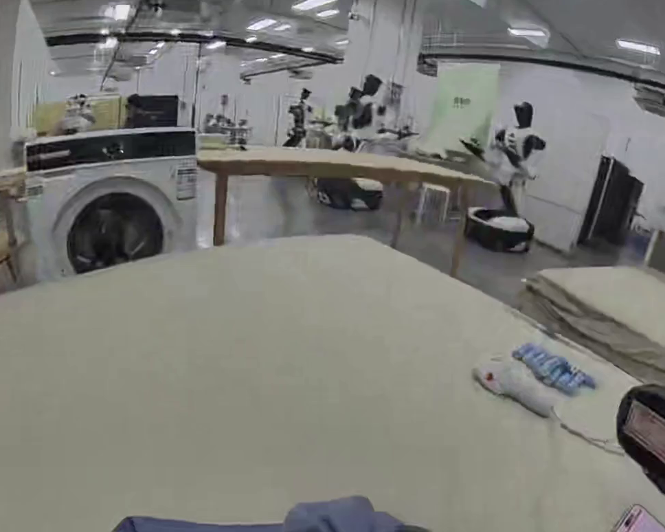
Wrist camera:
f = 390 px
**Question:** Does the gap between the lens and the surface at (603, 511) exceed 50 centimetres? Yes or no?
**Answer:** no

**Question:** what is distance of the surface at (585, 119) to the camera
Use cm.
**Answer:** ~374.4 centimetres

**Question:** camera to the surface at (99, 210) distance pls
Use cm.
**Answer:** ~115.5 centimetres

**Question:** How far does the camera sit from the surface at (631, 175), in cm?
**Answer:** ~527.4 centimetres

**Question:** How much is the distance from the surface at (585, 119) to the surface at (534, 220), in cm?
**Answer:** ~139.9 centimetres

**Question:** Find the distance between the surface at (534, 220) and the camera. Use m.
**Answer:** ~4.341 metres

